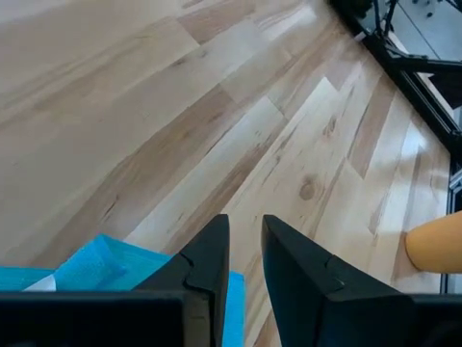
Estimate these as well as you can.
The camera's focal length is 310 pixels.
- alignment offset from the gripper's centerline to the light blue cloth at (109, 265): Left by 7.8 cm, down by 6.0 cm
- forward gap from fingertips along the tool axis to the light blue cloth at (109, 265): 6.2 cm
